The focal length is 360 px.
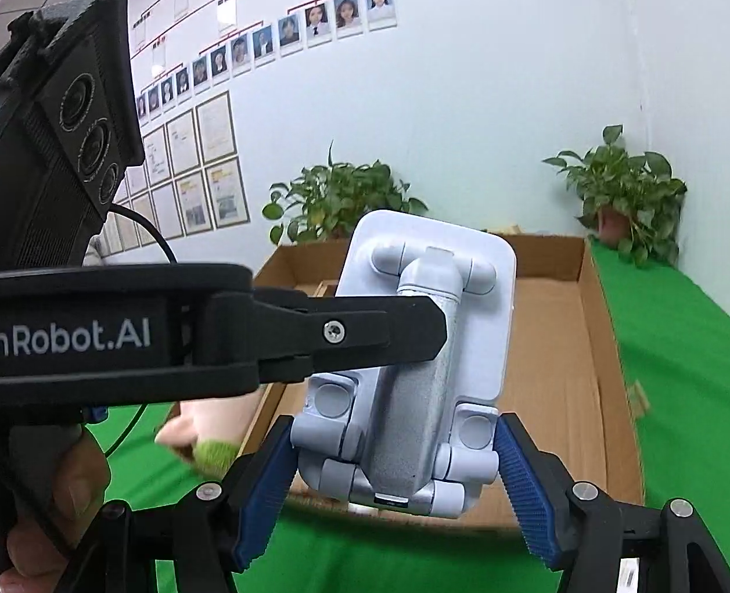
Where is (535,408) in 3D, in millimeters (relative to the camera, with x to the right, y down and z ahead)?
(165, 107, 308)

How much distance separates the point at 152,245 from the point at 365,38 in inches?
64.05

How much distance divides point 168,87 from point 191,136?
35.3 cm

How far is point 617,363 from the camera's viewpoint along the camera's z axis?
26.0 centimetres

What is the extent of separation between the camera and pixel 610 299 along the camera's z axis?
1.962ft

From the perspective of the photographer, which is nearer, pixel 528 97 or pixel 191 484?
pixel 191 484

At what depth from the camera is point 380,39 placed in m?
1.031

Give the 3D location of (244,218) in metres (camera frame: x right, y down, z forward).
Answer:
(-0.548, -0.360, 1.544)

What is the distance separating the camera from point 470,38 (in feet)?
3.018

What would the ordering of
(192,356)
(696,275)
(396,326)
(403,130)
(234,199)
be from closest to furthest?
(192,356)
(396,326)
(696,275)
(403,130)
(234,199)

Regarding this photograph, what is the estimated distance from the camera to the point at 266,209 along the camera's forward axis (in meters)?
1.027

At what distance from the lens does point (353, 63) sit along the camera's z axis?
3.612 feet

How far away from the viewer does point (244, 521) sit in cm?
6.4

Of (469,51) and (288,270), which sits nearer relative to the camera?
(288,270)

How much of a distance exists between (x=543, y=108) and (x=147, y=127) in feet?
6.260

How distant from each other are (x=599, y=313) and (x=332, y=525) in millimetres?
343

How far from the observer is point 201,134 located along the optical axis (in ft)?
4.789

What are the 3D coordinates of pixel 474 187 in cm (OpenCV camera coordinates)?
(36.0, -37.1, 112.3)

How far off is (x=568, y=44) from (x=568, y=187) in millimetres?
504

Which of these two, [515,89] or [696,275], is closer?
[696,275]

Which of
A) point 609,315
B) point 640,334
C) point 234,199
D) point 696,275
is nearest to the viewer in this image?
point 609,315

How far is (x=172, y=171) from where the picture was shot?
160.9cm

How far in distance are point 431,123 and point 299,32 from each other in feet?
2.210
